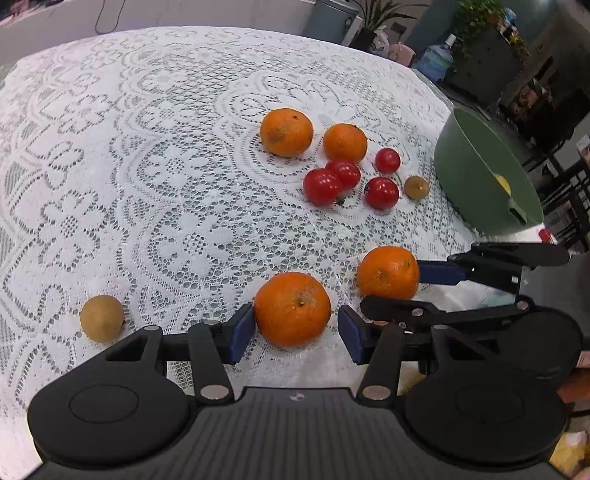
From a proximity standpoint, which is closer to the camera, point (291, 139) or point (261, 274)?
point (261, 274)

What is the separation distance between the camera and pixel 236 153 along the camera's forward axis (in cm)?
22.8

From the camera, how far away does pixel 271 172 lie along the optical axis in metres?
0.232

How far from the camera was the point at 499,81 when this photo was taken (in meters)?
2.229

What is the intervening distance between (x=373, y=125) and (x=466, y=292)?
242 millimetres

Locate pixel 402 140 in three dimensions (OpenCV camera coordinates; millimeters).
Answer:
(145, -145, 338)

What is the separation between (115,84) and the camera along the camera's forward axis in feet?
0.731

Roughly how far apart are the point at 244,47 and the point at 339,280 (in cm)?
38.0

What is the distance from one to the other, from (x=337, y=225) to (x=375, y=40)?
2197 millimetres

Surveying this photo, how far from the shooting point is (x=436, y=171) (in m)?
0.317

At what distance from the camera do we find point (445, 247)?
268mm

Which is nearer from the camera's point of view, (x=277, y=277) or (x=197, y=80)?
(x=277, y=277)

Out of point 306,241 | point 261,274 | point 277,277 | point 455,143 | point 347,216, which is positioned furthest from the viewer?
point 455,143

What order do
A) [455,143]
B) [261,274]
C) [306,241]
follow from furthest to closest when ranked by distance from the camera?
[455,143], [306,241], [261,274]

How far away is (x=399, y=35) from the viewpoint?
182.6 centimetres

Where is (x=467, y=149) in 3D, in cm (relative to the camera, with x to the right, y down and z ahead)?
(18.9, -10.7, 24.8)

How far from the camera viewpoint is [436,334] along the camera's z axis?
0.088 metres

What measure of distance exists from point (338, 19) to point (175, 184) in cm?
161.8

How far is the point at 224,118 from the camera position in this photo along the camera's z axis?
0.243 m

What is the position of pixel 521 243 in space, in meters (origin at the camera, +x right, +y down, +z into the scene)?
(0.169, -0.002, 0.155)

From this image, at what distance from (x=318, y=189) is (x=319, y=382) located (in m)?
0.141

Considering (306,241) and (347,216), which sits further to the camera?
(347,216)

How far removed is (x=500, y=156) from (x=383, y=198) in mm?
299
